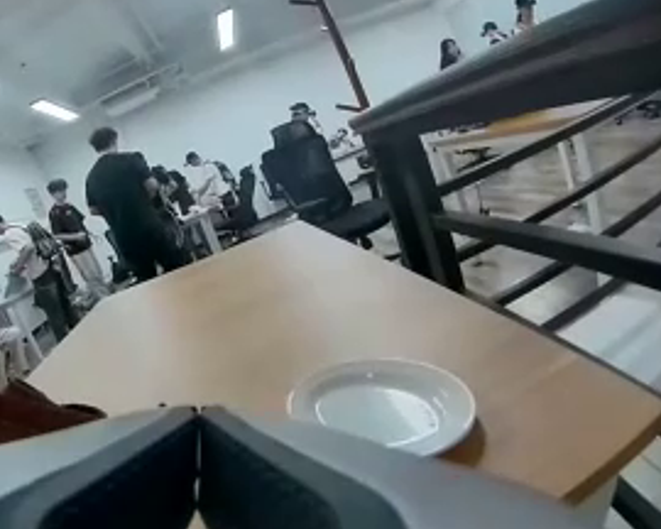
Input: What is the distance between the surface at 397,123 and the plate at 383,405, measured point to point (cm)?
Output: 48.4
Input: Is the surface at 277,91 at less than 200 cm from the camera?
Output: no
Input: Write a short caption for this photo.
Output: Empty plate on a wooden table in a busy workroom
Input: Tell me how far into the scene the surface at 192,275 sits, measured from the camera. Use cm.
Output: 108.7
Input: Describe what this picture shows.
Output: A white plate sits on a light wooden table in front of a gripper, with a dark slatted rack beside it and several people, desks and office chairs in the white-walled room behind.
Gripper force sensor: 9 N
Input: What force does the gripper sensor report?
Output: The gripper force sensor reports 9 N.
